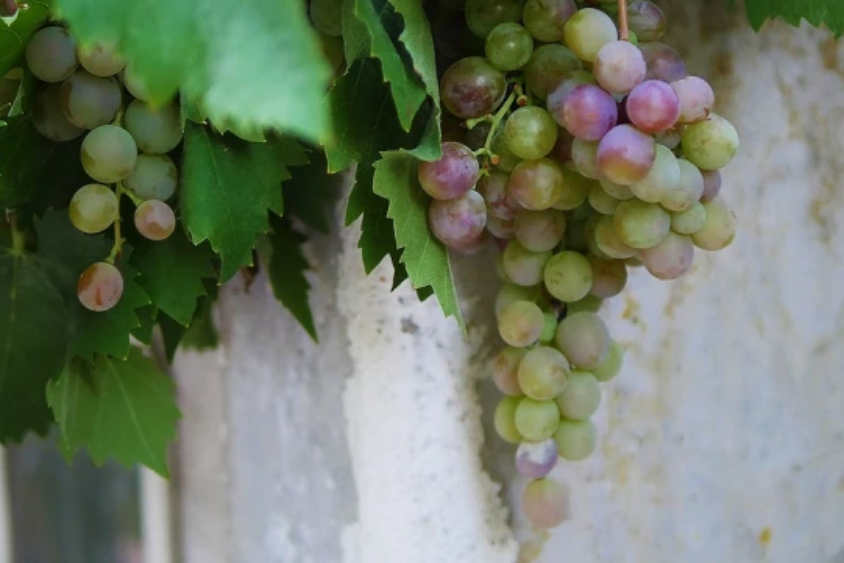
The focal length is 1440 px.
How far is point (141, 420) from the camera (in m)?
0.481
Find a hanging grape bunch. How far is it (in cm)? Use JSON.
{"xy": [574, 180], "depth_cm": 40.8}
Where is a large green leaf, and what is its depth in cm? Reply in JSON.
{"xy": [116, 410], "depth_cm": 47.8}
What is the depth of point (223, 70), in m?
0.293
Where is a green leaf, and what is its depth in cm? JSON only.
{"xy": [415, 230], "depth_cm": 39.5}
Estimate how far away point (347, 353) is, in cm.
47.9
